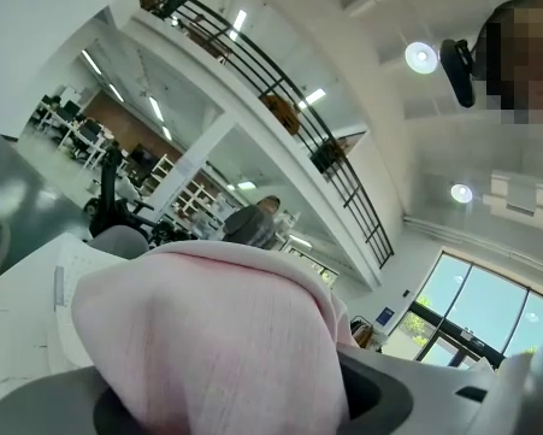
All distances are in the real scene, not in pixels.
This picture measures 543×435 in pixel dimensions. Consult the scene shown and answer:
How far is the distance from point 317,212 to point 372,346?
11.831 feet

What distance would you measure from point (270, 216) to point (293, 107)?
2729 millimetres

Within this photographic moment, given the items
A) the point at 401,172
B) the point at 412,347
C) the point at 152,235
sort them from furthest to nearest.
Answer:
1. the point at 401,172
2. the point at 412,347
3. the point at 152,235

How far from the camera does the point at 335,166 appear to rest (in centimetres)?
380.6

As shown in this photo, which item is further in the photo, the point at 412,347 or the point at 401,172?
the point at 401,172

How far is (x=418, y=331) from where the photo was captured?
343.6 cm

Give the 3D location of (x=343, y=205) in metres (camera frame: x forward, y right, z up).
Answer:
(3.920, 1.574, 0.291)

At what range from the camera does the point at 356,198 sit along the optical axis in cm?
412.0

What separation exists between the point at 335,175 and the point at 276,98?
1867 millimetres

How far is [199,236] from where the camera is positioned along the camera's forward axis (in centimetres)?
264.9

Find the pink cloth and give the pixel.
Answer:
[224, 389]

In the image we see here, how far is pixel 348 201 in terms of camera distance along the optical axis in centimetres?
394.8

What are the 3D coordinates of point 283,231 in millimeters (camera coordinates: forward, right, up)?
(3344, 223, -261)

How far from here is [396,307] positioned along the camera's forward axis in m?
3.964

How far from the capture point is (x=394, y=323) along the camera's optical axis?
12.260 ft

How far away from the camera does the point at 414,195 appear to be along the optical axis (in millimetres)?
4949

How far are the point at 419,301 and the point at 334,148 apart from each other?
454.7 centimetres

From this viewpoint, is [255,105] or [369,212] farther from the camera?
[369,212]
